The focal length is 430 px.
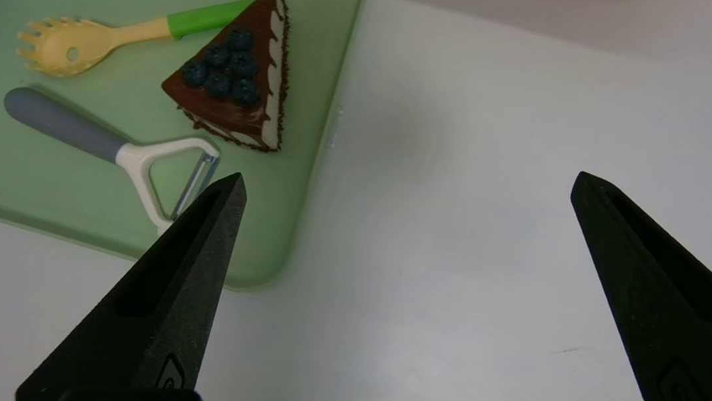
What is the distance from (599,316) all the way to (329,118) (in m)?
0.229

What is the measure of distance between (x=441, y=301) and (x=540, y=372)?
82 mm

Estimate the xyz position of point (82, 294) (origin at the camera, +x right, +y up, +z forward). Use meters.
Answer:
(-0.191, -0.066, 0.303)

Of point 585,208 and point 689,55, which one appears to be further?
point 689,55

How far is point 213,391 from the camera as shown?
0.295 m

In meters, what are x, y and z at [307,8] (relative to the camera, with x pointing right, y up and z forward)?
(-0.034, 0.135, 0.303)

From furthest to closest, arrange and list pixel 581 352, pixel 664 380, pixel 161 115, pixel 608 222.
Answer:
pixel 161 115, pixel 581 352, pixel 608 222, pixel 664 380

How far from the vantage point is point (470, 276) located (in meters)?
0.289

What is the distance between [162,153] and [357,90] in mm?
140

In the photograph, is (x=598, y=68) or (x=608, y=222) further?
(x=598, y=68)

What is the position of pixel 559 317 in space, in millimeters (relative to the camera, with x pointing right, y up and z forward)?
(138, -80, 285)

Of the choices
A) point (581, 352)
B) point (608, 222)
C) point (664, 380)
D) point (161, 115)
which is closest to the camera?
point (664, 380)

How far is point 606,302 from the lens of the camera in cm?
28.3

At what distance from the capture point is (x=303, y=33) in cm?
30.2

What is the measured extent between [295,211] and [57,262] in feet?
0.566

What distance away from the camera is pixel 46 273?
0.305m

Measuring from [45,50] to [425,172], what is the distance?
0.901 ft

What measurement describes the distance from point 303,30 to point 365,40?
4.4 centimetres

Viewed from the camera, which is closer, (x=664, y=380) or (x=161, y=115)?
(x=664, y=380)

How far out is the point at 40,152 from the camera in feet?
1.011

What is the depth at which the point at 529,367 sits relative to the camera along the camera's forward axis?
28.4 centimetres

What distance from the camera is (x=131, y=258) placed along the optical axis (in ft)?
0.978

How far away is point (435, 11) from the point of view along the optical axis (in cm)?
30.0
